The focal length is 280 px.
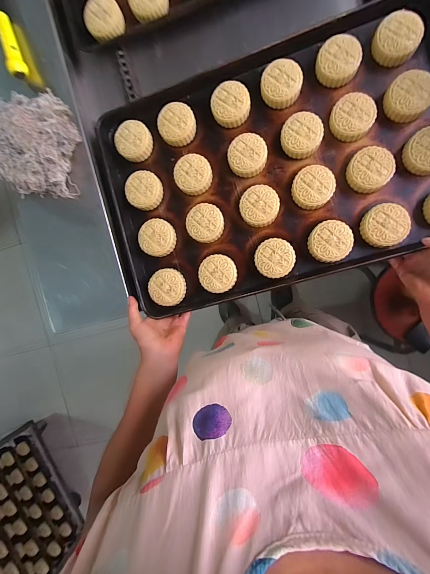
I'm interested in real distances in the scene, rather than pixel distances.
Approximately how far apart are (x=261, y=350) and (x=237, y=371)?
1.58 inches

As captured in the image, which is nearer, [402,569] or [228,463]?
[402,569]

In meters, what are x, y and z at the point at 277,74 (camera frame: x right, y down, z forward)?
(0.104, -0.353, 0.462)

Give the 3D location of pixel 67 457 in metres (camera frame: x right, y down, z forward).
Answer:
(-0.871, 1.007, 1.638)

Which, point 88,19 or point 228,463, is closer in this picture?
point 228,463

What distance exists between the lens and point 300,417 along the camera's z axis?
0.248m

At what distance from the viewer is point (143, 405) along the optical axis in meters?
0.417

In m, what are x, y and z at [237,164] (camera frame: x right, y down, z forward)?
(0.040, -0.212, 0.480)

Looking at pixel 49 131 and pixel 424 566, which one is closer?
pixel 424 566

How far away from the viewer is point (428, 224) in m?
0.452

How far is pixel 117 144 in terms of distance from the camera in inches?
20.45

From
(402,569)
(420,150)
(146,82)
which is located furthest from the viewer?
(146,82)

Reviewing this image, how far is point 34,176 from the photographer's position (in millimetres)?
500

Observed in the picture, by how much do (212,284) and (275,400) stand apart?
25.6cm

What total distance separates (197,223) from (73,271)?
0.270 meters

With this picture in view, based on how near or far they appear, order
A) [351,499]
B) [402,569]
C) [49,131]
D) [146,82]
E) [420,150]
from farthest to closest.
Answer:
[146,82]
[49,131]
[420,150]
[351,499]
[402,569]

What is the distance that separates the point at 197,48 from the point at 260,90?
16.1 centimetres

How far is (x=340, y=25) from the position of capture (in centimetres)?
45.0

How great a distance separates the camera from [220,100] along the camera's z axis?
1.576ft

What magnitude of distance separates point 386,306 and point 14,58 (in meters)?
1.083

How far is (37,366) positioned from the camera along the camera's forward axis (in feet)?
5.233

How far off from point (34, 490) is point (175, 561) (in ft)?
5.544

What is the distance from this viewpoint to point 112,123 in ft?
1.697
